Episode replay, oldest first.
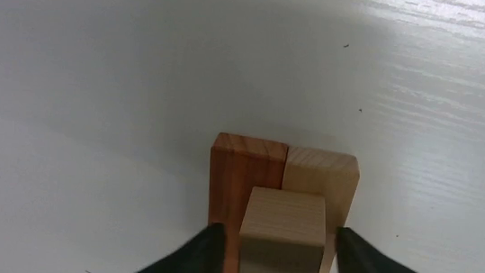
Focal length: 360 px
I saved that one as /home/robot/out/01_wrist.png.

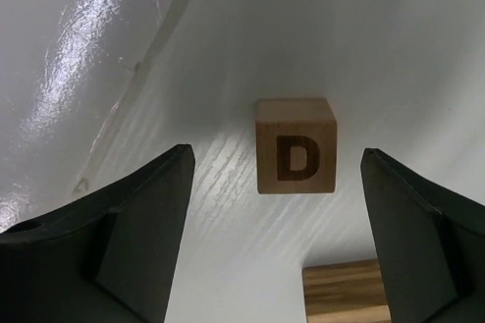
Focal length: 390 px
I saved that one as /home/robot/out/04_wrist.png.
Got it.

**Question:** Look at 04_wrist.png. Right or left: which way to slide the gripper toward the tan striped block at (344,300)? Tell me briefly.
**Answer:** Looks like right.

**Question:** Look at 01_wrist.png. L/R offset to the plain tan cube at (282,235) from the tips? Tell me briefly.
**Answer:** Roughly 0.2 centimeters to the right.

